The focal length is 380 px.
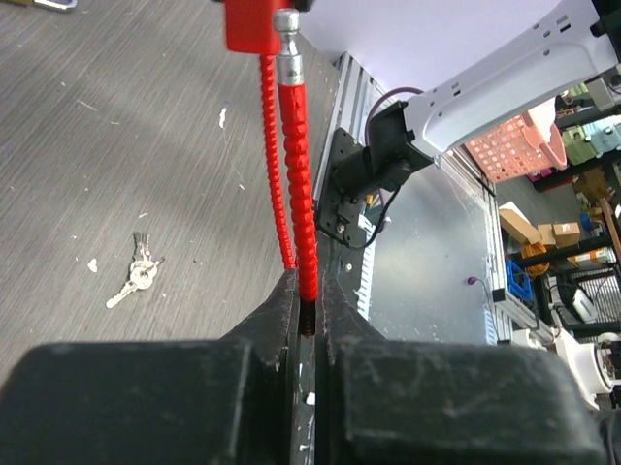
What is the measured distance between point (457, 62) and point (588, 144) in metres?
4.469

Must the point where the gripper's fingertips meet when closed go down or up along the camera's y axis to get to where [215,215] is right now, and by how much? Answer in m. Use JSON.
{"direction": "up", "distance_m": 0.037}

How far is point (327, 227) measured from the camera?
51.0 cm

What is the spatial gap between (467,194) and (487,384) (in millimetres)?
949

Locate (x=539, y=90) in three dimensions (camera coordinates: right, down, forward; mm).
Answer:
(223, -140, 368)

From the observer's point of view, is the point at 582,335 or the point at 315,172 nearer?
the point at 315,172

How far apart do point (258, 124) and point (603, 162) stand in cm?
500.4

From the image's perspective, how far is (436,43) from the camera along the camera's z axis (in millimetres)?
688

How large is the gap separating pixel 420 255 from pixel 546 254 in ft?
10.111

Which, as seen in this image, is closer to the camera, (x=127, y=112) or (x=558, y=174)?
(x=127, y=112)

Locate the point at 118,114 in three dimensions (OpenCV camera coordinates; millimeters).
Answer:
(-187, -117, 369)

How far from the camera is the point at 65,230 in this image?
30.4 centimetres

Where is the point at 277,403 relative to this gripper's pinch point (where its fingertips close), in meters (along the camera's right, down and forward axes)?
(-0.003, 0.007, -0.096)

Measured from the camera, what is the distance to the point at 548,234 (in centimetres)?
368.6

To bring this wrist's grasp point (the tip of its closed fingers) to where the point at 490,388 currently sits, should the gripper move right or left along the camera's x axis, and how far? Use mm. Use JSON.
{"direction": "right", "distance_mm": 18}

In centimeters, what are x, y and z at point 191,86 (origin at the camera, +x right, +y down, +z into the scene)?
(-13.9, -17.2, 44.2)

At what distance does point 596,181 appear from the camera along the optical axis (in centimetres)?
438.2

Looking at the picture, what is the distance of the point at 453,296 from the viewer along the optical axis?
2.281ft

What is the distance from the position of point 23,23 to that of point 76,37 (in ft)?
0.133

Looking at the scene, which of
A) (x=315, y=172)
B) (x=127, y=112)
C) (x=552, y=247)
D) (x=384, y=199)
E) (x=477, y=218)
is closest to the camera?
(x=127, y=112)

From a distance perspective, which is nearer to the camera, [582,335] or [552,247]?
[582,335]

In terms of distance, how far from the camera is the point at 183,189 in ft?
1.282

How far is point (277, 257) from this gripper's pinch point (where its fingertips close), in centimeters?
30.0

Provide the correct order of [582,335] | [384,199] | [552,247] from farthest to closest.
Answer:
[552,247] → [582,335] → [384,199]

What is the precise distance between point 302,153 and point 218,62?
0.457 metres

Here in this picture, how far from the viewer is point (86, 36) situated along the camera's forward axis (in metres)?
0.373

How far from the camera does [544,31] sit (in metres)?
0.352
